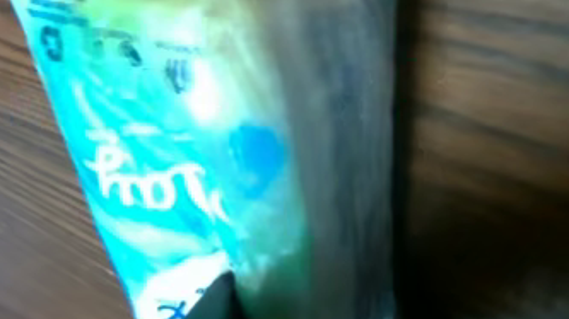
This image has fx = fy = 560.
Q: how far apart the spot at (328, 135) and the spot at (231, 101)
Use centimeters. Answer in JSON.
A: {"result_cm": 1.3}
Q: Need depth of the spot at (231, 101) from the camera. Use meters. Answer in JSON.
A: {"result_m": 0.064}
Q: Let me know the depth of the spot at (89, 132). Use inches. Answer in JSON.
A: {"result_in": 3.5}
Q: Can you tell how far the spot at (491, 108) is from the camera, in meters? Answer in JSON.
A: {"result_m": 0.071}
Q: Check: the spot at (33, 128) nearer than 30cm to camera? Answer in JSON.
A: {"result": true}
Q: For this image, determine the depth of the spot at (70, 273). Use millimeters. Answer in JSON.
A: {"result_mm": 185}
